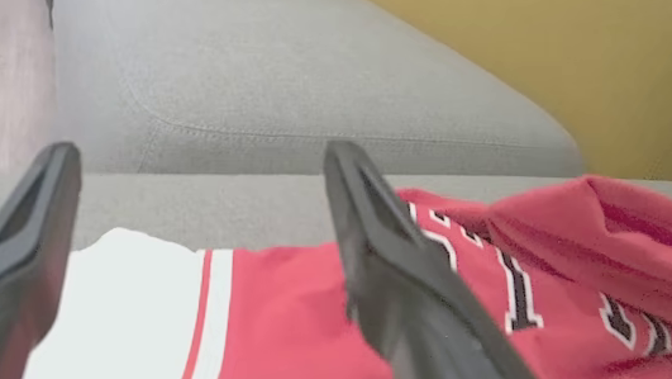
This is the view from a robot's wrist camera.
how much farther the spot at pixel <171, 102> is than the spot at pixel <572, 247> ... 12.7 in
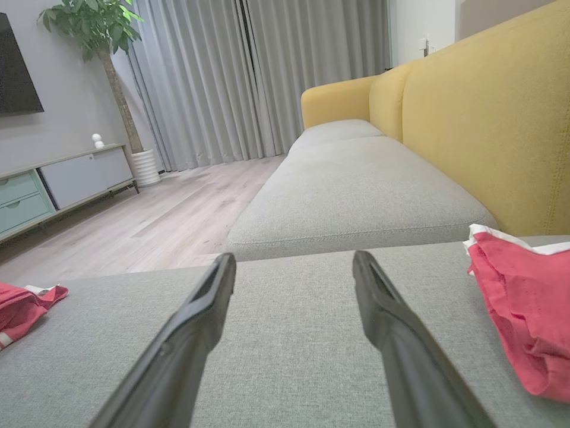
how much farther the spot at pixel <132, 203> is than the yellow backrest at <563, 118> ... 86.1 in
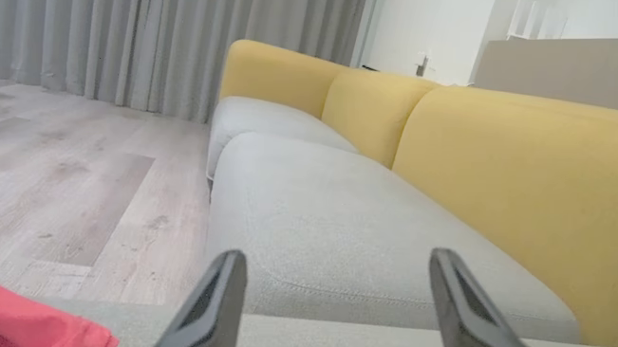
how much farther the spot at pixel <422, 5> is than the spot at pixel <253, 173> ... 58.3 in
